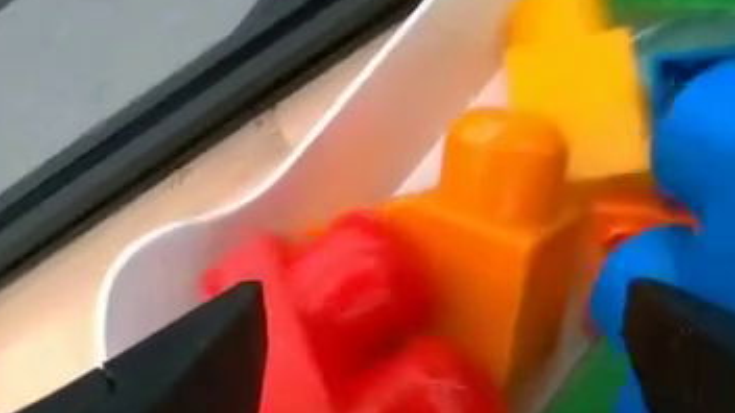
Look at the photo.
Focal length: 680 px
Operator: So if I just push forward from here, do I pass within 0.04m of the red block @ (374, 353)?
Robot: Yep
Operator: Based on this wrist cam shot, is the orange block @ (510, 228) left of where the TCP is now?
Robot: Nope
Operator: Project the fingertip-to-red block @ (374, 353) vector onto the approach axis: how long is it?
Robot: 0.015m
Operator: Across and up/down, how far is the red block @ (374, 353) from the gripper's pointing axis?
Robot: 0.011m to the left, 0.020m down
